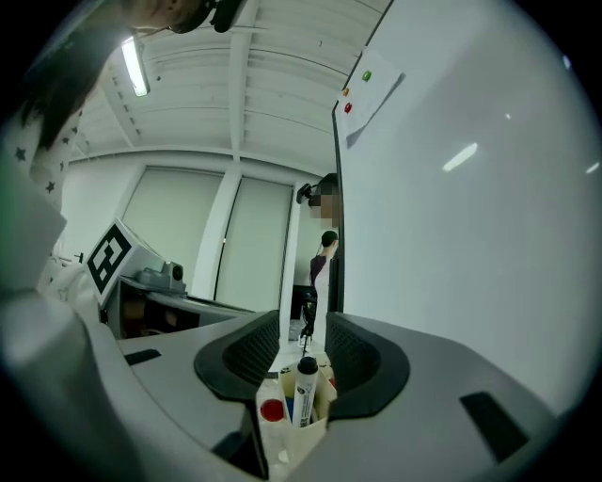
Give the 3D distance separating point (294, 171) and point (262, 124). Round it. Reply in plain English. Answer: Taking depth into account, point (294, 171) and point (262, 124) are 0.7 m apart.
Out of point (403, 184) and point (294, 171), which one is the farther away? Reply in plain English. Answer: Between point (403, 184) and point (294, 171), the more distant from the lens is point (294, 171).
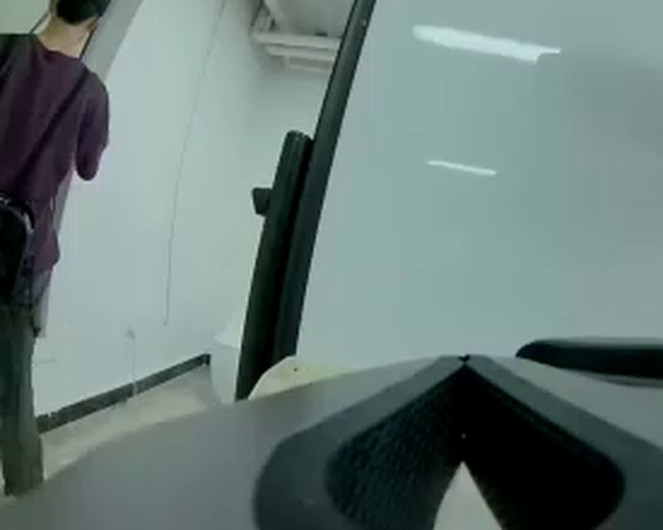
Give the 3D distance separating point (201, 193) and point (427, 126). Round it. Reply in plain English. Answer: Taking depth into account, point (201, 193) and point (427, 126) are 2.0 m apart.
Out of point (215, 56) and point (321, 338), which one is the farther away? Reply in plain English. Answer: Between point (215, 56) and point (321, 338), the more distant from the lens is point (215, 56).
